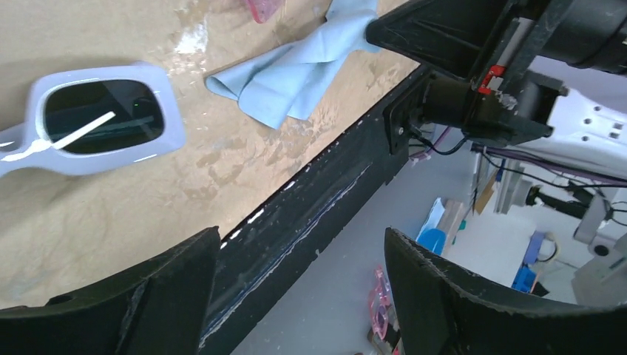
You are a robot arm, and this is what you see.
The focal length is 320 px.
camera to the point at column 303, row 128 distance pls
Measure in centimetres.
Approx. 28.9 cm.
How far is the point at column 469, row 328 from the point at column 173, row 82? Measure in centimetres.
Approx. 19.1 cm.
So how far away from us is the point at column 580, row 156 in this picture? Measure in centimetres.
Approx. 35.1 cm.
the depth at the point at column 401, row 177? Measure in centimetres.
Approx. 47.9 cm.
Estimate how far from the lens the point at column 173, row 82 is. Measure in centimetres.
Approx. 18.8 cm.
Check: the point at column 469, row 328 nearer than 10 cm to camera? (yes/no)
Yes.
